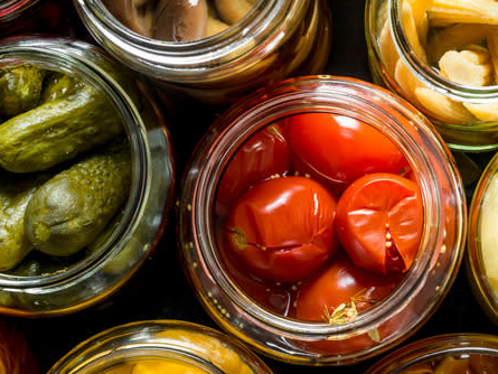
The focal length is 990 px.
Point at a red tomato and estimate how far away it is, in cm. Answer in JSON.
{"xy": [340, 149], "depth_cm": 35.9}
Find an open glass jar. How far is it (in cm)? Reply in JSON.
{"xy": [301, 141], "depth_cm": 36.6}
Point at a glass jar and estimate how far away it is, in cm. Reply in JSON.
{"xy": [413, 280], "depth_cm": 34.3}
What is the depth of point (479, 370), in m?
0.376
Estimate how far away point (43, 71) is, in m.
0.362
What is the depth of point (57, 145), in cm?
34.8
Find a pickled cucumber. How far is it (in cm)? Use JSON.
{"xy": [55, 131], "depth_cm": 34.7}
